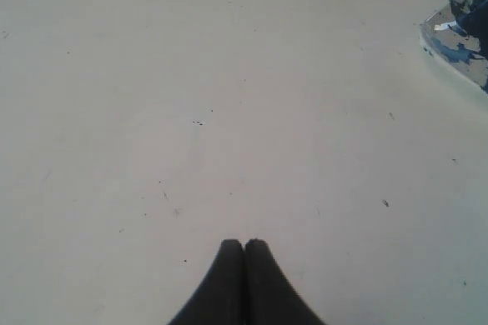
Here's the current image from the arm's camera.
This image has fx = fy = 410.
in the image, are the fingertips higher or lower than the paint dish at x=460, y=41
Lower
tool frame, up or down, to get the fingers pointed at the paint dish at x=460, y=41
Up
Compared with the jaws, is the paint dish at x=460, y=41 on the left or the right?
Right
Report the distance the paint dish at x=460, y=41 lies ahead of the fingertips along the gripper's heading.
23.2 cm
